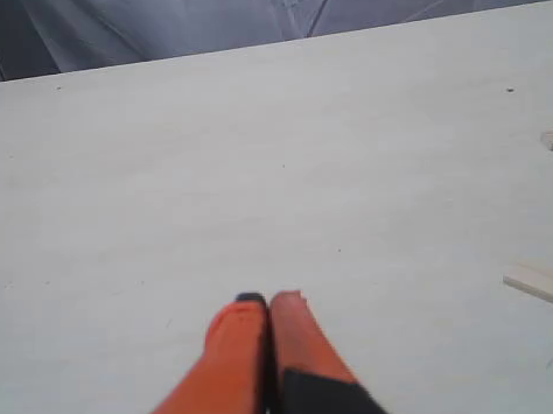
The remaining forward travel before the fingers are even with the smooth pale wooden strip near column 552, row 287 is 0.19 meters.
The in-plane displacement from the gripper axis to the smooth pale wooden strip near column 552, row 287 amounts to 0.16 meters to the right and 0.10 meters down.
